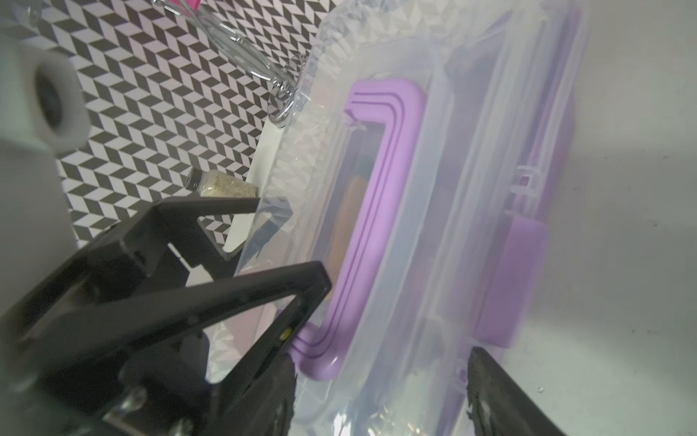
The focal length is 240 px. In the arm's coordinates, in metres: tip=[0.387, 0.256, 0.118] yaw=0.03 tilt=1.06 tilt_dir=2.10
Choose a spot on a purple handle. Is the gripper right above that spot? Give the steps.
Purple handle: pixel (388, 102)
Going straight down, the gripper lands at: (462, 351)
Error right in the image ≈ 0.029 m (measured parallel to the ground, though from here the point appears left of the landing spot)
Error up in the image ≈ 0.088 m
Image right, in the arm's axes = (cos(yaw), sin(yaw)) = (cos(0.03), sin(0.03)) = (1.000, 0.030)
Image up, in the arm's axes = (-sin(yaw), cos(yaw)) = (-0.030, 1.000)
Move = error right × image right + error up × image up = 0.029 × (1.000, 0.030) + 0.088 × (-0.030, 1.000) = (0.026, 0.089) m
New position = tip + move = (0.387, 0.256) + (0.026, 0.089) = (0.413, 0.345) m
Length of the move = √(0.026² + 0.089²) = 0.093 m
Lined up (within 0.02 m)? 0.093 ≥ 0.02, so no
